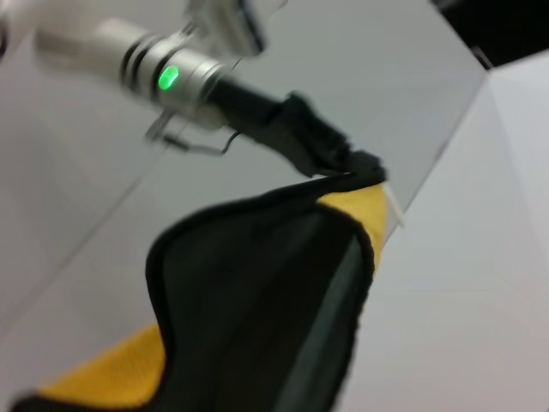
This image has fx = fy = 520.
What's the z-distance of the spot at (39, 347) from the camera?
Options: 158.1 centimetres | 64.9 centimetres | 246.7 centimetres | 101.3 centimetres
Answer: 64.9 centimetres
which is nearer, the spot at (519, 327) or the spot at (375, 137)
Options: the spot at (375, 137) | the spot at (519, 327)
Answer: the spot at (519, 327)
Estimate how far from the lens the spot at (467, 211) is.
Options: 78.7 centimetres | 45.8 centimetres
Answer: 78.7 centimetres
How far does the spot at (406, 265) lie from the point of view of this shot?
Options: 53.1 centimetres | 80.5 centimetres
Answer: 80.5 centimetres
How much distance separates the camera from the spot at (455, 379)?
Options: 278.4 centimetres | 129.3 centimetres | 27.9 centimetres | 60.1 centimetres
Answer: 60.1 centimetres
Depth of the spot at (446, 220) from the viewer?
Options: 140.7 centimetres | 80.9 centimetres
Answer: 80.9 centimetres
